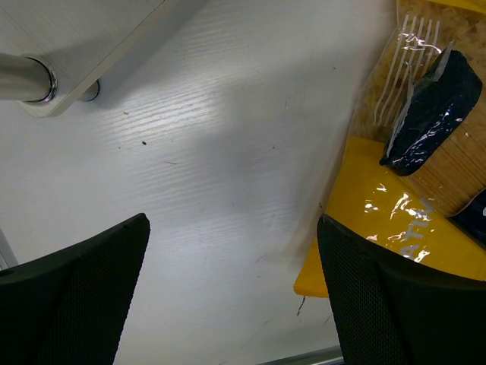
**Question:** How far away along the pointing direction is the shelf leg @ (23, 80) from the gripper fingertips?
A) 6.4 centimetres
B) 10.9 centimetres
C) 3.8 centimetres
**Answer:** A)

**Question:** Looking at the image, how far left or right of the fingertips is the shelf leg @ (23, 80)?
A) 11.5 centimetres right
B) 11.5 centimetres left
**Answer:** B)

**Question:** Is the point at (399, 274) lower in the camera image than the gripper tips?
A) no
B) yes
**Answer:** B)

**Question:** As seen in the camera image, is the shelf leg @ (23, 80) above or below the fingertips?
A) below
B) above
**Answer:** B)

